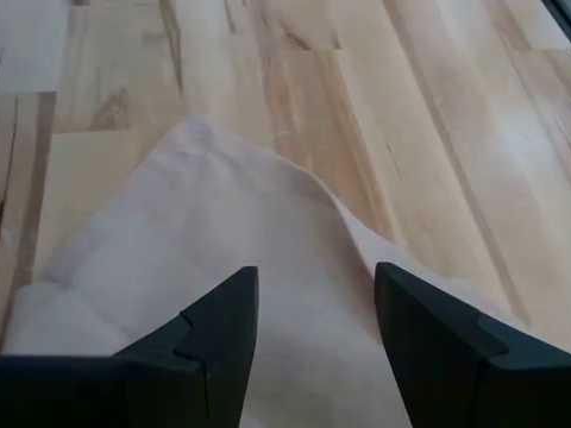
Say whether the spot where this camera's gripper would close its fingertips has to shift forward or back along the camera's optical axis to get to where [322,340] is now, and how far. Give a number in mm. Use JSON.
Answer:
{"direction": "forward", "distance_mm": 62}

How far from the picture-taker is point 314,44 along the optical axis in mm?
262

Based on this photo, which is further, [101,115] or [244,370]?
[101,115]

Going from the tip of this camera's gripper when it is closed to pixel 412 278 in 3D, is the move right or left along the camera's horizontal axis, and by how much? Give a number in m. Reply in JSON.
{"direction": "right", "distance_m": 0.021}

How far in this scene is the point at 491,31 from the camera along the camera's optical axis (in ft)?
0.96

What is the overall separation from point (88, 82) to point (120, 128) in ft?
0.14

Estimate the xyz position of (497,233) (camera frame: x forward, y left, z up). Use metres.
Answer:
(0.207, -0.115, -0.011)

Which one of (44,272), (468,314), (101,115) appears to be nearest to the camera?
(468,314)

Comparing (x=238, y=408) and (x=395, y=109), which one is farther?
(x=395, y=109)

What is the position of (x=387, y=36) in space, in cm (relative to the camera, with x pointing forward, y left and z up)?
(27.5, -7.3, 12.7)

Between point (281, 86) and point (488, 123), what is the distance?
13.4 cm

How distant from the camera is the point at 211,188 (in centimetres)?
20.1

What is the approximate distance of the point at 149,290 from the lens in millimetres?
172

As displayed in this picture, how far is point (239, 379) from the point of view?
0.08 meters

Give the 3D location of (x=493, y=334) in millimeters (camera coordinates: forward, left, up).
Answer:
(65, -35, -20)

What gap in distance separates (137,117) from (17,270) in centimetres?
10.0

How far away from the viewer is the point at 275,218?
0.645 feet

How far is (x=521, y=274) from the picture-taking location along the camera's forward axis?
0.20 metres

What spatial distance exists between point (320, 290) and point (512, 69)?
220 mm

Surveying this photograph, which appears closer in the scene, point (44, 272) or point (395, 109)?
point (44, 272)

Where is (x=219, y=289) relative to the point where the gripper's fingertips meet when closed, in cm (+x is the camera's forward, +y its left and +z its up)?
(-2.3, 2.4, 0.3)

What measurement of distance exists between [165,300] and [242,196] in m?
0.06

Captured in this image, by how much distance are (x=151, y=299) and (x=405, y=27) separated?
0.25 m

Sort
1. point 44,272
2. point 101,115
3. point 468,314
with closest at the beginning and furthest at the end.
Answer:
point 468,314 < point 44,272 < point 101,115

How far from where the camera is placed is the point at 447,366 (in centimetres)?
6.8

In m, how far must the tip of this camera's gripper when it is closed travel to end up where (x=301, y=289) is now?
0.07

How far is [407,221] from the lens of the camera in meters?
0.20
